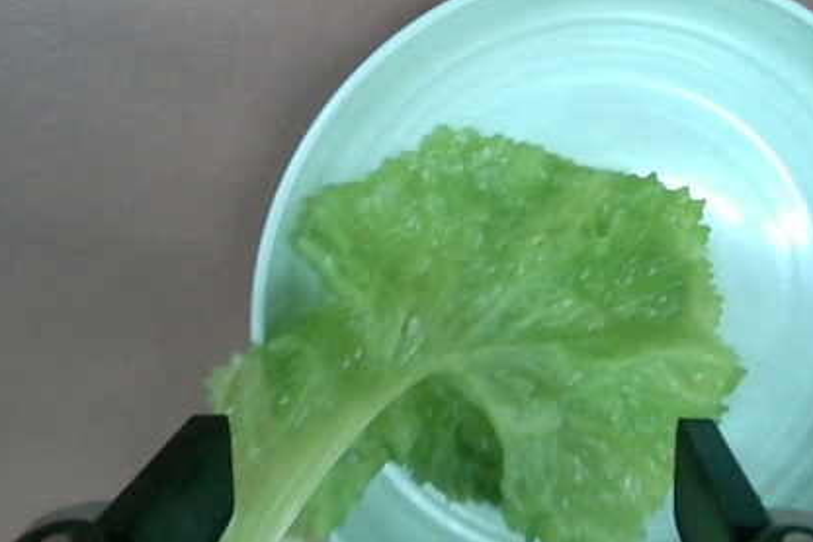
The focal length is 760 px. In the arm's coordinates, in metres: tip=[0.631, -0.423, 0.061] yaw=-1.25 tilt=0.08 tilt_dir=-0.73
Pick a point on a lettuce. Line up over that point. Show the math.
Lettuce: at (509, 341)
Spot straight below the gripper: (452, 393)
Error right in the picture ≈ 0.016 m
Error up in the picture ≈ 0.014 m
Picture right, in the arm's axes = (cos(yaw), sin(yaw)) = (cos(-1.25), sin(-1.25)) = (0.315, -0.949)
Picture up, in the arm's axes = (-sin(yaw), cos(yaw)) = (0.949, 0.315)
Move = error right × picture right + error up × picture up = 0.016 × (0.315, -0.949) + 0.014 × (0.949, 0.315) = (0.018, -0.011) m
Goal = tip + move = (0.631, -0.423) + (0.018, -0.011) = (0.649, -0.434) m
Length of the move = √(0.018² + (-0.011)²) = 0.021 m
Lined up to begin with (within 0.02 m)? 0.021 ≥ 0.02, so no
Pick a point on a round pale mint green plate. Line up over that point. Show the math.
Round pale mint green plate: at (675, 69)
Spot straight below the gripper: (452, 393)
Error right in the picture ≈ 0.066 m
Error up in the picture ≈ 0.089 m
Picture right, in the arm's axes = (cos(yaw), sin(yaw)) = (cos(-1.25), sin(-1.25)) = (0.315, -0.949)
Picture up, in the arm's axes = (-sin(yaw), cos(yaw)) = (0.949, 0.315)
Move = error right × picture right + error up × picture up = 0.066 × (0.315, -0.949) + 0.089 × (0.949, 0.315) = (0.105, -0.035) m
Goal = tip + move = (0.631, -0.423) + (0.105, -0.035) = (0.736, -0.458) m
Length of the move = √(0.105² + (-0.035)²) = 0.111 m
Lined up to begin with (within 0.02 m)? 0.111 ≥ 0.02, so no
